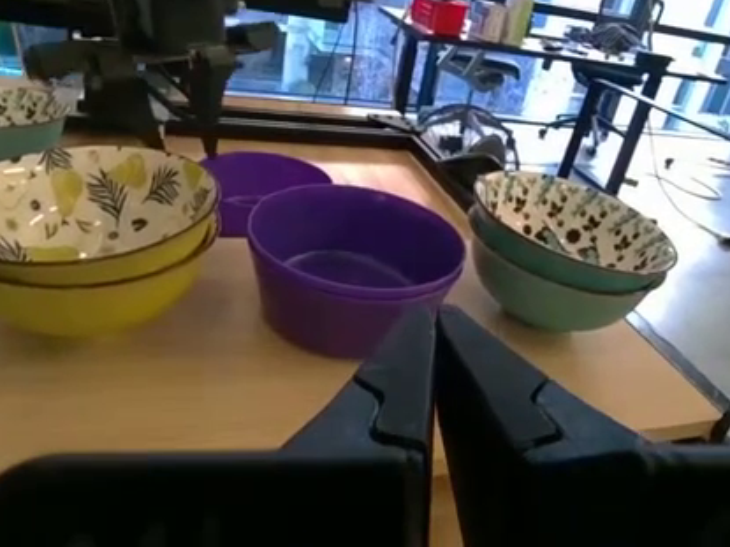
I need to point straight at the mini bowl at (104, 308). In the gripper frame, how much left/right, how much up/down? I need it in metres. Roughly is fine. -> left: 0.13 meters / down: 0.06 meters
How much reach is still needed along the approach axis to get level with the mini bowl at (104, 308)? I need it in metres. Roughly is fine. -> 0.11 meters
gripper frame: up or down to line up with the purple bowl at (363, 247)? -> down
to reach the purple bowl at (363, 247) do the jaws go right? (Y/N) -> N
